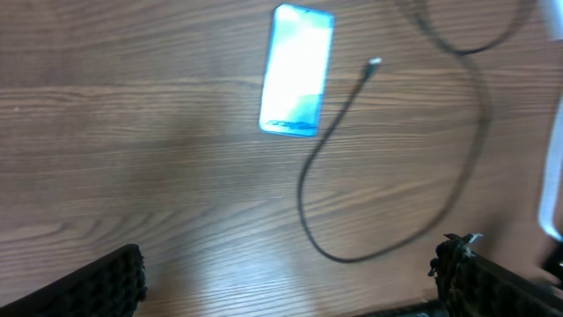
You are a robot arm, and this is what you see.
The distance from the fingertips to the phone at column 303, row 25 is 32.9 cm.
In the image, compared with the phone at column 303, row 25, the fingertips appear lower.
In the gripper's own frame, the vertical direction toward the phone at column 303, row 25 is up.
